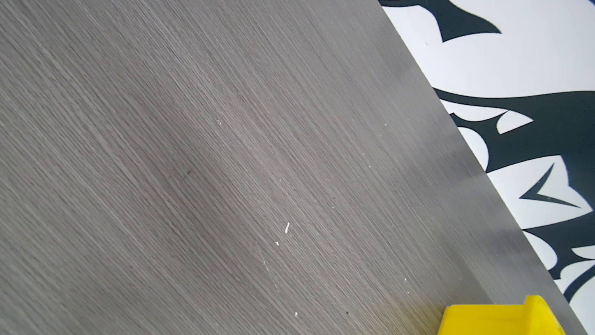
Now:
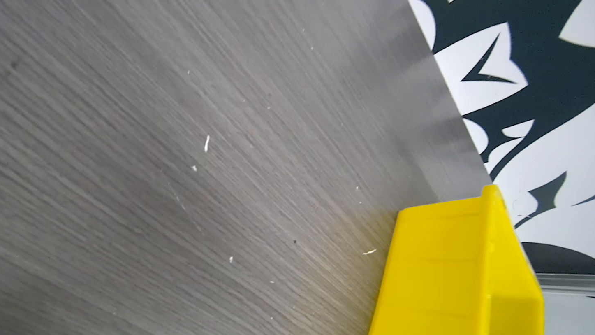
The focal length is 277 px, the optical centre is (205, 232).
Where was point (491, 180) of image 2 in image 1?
[566, 299]
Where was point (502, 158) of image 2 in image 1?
[577, 278]
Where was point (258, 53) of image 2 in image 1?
[327, 169]
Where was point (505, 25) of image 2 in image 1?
[559, 157]
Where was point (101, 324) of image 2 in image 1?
out of view
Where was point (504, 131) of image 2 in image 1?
[574, 251]
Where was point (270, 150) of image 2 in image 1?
[332, 238]
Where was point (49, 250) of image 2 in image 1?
[188, 281]
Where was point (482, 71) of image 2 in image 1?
[540, 192]
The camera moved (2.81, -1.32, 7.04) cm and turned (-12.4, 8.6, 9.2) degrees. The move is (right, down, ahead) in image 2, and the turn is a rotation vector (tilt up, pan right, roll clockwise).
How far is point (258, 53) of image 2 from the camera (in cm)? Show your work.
Match in image 1: (327, 169)
Lens distortion: small, but non-square pixels can throw off triangulation
Estimated depth ≈ 19.9 cm
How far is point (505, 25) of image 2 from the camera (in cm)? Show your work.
Match in image 1: (559, 157)
Lens distortion: small, but non-square pixels can throw off triangulation
Estimated depth ≈ 37.1 cm
